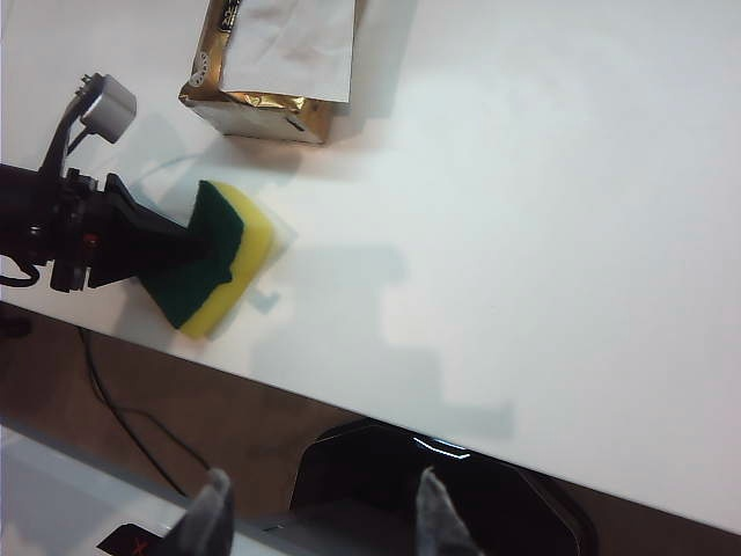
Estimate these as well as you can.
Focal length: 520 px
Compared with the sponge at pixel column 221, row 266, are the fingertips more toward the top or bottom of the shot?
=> bottom
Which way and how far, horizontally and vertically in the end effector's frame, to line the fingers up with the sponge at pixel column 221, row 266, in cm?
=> 10.7 centimetres to the left / 10.9 centimetres down
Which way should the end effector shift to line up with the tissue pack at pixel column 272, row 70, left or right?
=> left
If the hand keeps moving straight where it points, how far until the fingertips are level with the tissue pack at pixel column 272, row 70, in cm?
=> 30.3 centimetres
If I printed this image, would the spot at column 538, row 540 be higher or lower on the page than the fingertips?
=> lower
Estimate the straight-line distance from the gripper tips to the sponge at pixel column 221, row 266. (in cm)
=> 30.0 centimetres
